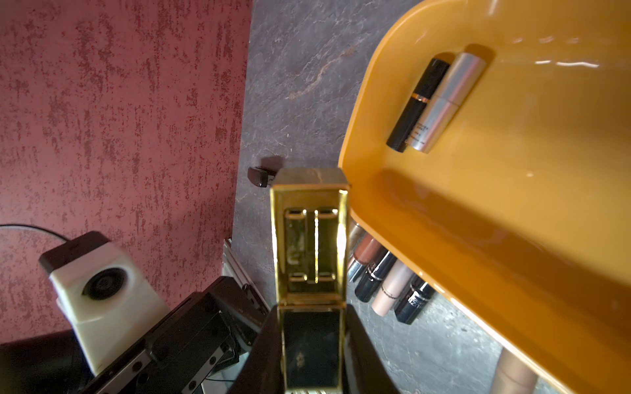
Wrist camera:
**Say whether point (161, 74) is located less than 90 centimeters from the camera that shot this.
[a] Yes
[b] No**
[a]

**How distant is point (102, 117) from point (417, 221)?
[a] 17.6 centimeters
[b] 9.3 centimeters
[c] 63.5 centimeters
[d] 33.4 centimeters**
[c]

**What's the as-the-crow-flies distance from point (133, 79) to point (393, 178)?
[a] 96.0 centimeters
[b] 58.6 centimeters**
[b]

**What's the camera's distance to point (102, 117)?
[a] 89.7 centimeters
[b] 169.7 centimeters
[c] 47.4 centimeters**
[c]

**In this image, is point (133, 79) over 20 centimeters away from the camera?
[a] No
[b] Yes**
[b]

